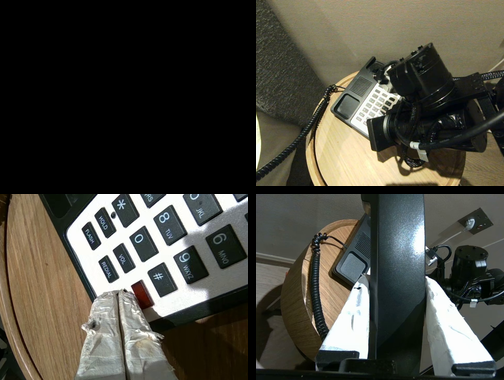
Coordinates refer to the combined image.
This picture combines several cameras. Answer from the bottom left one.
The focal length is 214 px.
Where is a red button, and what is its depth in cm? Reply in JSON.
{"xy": [141, 293], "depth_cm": 11.4}
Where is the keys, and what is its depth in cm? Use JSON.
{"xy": [166, 234], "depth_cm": 9.6}
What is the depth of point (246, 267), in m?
0.08
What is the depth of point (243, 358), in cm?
12.7
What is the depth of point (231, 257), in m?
0.08
